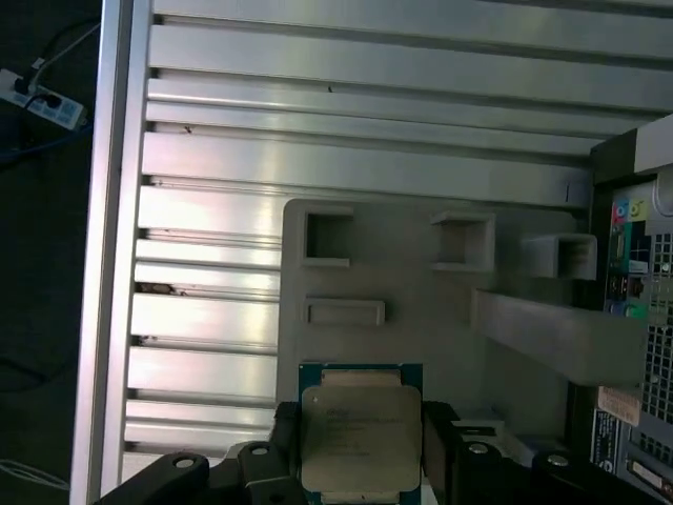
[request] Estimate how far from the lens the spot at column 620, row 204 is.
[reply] 28.7 centimeters.
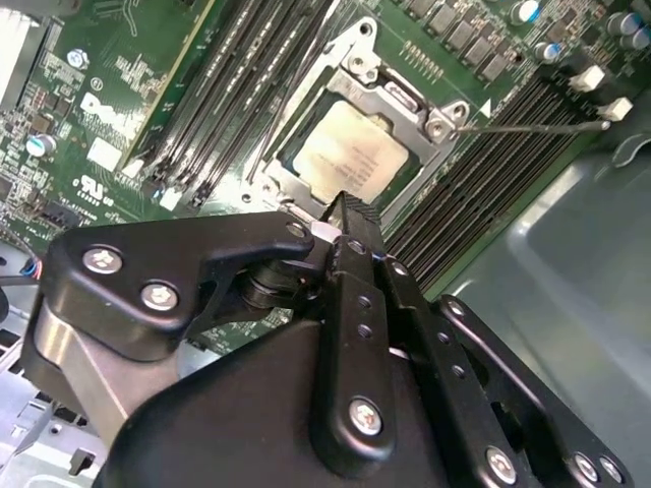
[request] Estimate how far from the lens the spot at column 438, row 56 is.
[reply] 17.8 centimeters.
